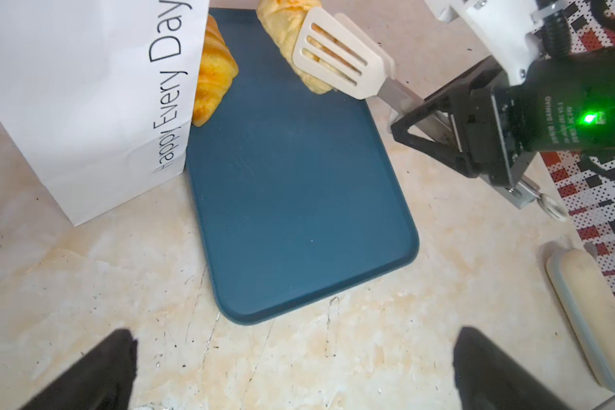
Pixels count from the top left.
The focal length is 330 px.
Identify whether the end effector should move up or down in the wrist image to point at the white paper bag at pixel (65,1). Answer: That's a move up.
So is the white paper bag at pixel (65,1) left of the fingers, or right of them? Answer: Hmm, left.
Guess how far the white paper bag at pixel (65,1) is from the lens. Measure in centimetres. Answer: 13.1 cm.
